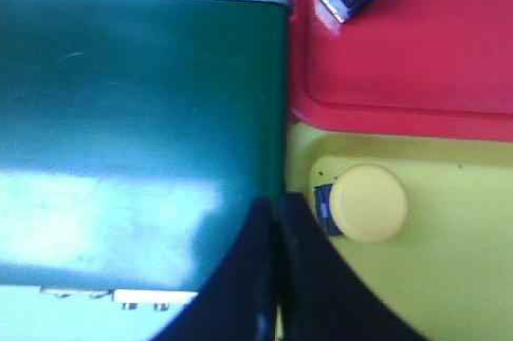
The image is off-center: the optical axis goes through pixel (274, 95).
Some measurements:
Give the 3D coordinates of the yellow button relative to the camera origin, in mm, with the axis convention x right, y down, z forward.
(45, 50, 250)
